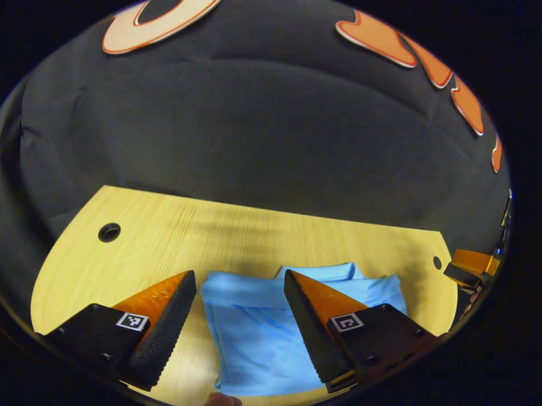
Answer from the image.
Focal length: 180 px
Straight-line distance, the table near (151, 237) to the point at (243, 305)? 23.1 cm
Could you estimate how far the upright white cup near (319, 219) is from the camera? I'd need a view that shows the upright white cup, and this one doesn't.
